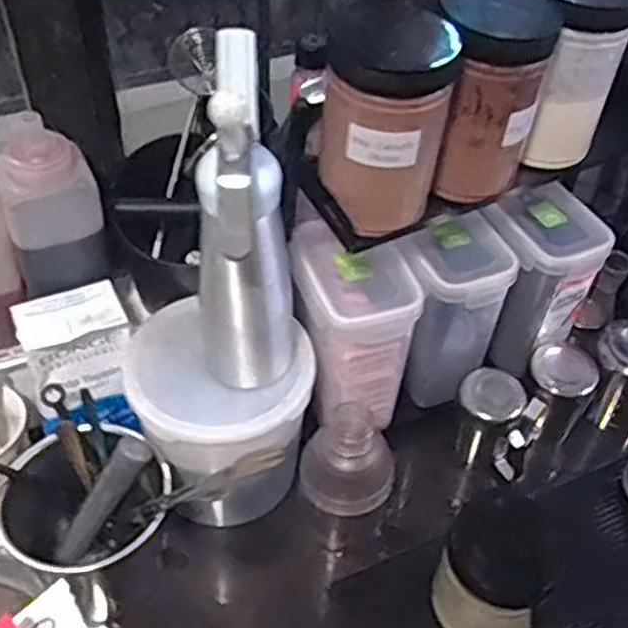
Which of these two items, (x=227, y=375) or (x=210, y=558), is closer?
(x=227, y=375)

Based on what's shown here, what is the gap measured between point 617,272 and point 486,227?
0.806 feet

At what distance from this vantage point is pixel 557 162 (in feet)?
2.394

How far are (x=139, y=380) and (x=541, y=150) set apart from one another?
1.389ft

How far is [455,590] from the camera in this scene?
666 mm

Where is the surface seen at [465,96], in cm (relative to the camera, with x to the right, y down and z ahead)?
(12.0, -17.3, 60.6)

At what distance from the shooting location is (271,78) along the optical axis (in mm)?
780

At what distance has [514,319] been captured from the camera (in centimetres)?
85.3

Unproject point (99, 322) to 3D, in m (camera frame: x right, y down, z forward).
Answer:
(-0.194, 0.007, 0.721)

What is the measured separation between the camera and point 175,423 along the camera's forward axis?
0.675 meters

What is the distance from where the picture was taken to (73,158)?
696 millimetres

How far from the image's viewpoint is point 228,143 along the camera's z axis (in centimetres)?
51.2

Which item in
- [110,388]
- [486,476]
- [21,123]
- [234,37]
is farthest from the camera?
[486,476]

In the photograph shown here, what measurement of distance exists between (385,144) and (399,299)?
0.192 metres

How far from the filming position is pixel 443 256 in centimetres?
76.0

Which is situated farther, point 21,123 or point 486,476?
point 486,476

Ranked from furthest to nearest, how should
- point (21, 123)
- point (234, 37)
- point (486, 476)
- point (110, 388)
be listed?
1. point (486, 476)
2. point (110, 388)
3. point (21, 123)
4. point (234, 37)

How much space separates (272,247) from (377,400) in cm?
24.7

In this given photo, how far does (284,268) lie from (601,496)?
0.454 meters

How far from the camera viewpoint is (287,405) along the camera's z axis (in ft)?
2.281

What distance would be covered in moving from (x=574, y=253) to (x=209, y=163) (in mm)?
418

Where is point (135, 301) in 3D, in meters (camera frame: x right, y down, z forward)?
(-0.189, -0.014, 0.841)

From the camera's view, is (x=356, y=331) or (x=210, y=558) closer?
(x=356, y=331)
